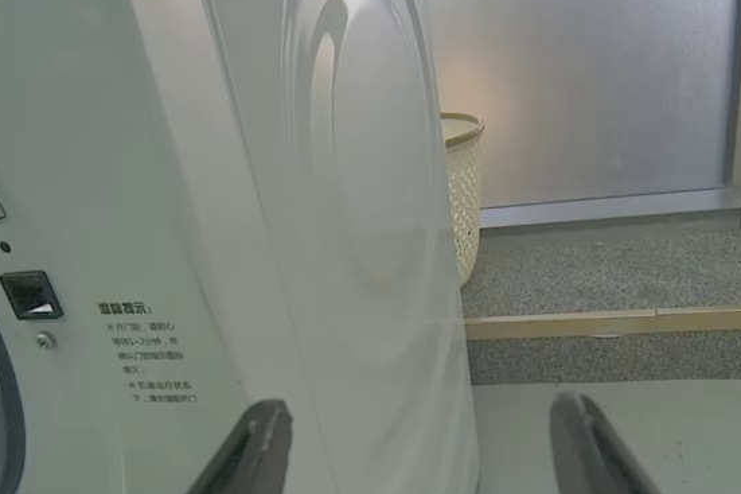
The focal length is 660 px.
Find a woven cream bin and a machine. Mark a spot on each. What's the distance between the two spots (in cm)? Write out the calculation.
Woven cream bin: pixel (468, 168), depth: about 97.6 cm
Machine: pixel (8, 186), depth: about 26.5 cm
Offset in the image plane: about 29.6 cm
Depth offset = 97.6 - 26.5 = 71.1 cm
Total distance = sqrt(offset in the image plane^2 + depth offset^2) = sqrt(29.6^2 + 71.1^2) = 77.0 cm
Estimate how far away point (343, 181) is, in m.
0.375
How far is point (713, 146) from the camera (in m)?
1.147
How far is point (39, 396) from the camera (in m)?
0.324
